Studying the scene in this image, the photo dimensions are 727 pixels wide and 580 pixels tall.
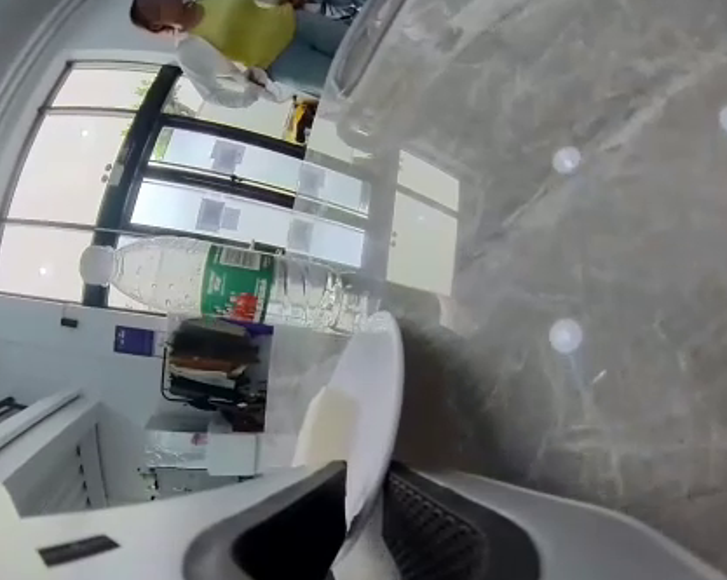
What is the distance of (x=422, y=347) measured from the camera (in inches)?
5.55

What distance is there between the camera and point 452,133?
0.497 ft

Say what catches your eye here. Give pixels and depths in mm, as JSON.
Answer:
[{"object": "bottle", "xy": [227, 284], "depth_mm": 189}]

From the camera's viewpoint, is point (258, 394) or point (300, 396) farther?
point (258, 394)

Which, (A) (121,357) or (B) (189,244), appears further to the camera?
(A) (121,357)

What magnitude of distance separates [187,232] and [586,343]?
3696 millimetres

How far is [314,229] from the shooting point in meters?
0.407

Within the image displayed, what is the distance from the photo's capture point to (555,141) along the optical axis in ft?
0.296

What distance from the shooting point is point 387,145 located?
228 mm

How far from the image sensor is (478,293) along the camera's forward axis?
11.5 centimetres

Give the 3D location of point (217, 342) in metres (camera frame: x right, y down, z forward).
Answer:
(-1.495, 0.496, 2.439)

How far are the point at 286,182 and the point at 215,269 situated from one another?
12.307 ft

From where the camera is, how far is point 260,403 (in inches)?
99.58

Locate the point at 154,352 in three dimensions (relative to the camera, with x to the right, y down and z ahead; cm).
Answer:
(-228.3, 60.3, 235.9)

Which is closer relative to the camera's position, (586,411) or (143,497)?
(586,411)

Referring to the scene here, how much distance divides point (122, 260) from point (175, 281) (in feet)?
0.183

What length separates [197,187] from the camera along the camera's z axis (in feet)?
9.846

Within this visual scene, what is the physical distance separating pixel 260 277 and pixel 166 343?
290.9 centimetres
